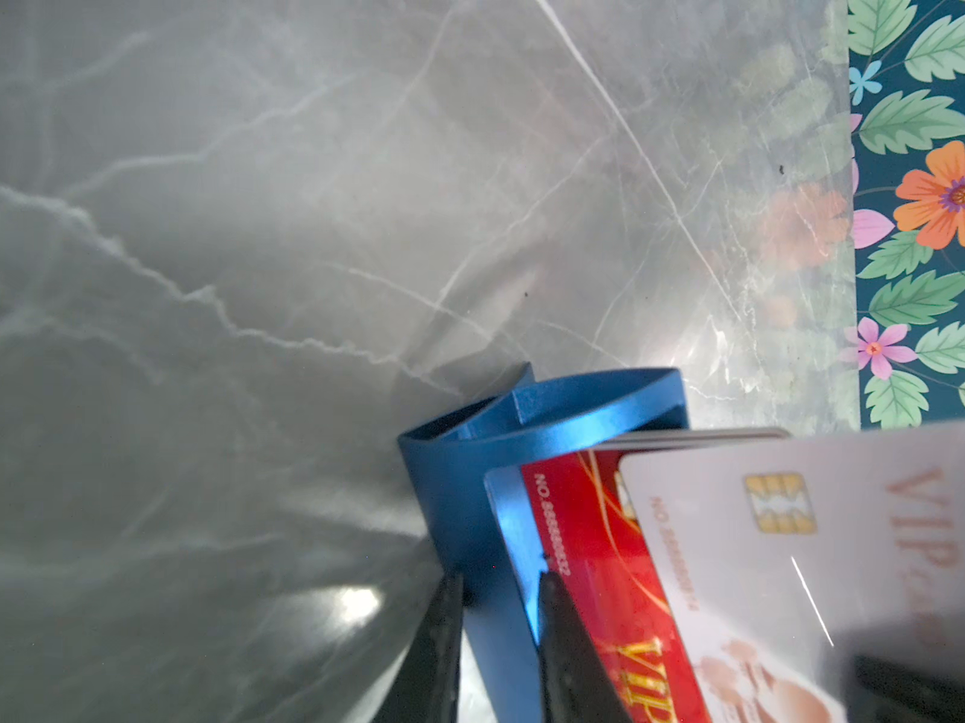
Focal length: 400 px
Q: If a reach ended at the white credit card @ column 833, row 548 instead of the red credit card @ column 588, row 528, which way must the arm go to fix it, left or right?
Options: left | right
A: left
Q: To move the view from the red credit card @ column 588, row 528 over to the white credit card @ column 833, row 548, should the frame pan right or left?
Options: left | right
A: right
